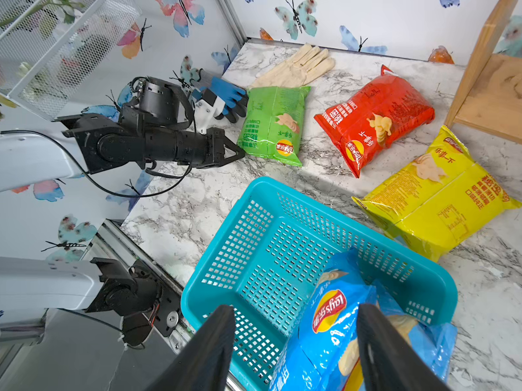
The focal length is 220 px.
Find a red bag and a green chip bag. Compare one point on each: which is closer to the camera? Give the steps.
Red bag: at (387, 109), depth ≈ 42.7 cm
Green chip bag: at (269, 139), depth ≈ 48.9 cm
Depths: 42.7 < 48.9
Answer: red bag
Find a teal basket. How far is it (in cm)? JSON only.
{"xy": [278, 238], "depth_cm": 47.1}
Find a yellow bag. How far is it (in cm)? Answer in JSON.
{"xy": [439, 200], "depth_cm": 34.5}
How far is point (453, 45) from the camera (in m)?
0.490
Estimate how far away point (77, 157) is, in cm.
26.2
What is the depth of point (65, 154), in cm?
25.3
